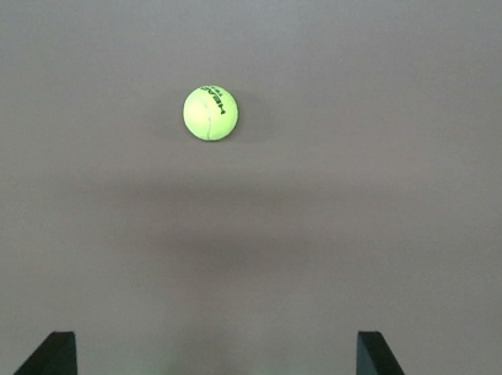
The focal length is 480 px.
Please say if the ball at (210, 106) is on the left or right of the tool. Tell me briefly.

Left, as far as I can tell.

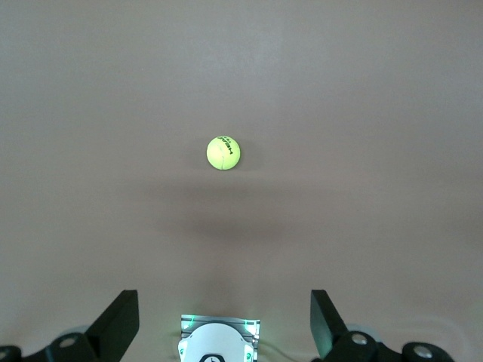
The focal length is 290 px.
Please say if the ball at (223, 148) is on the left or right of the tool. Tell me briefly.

Left, as far as I can tell.

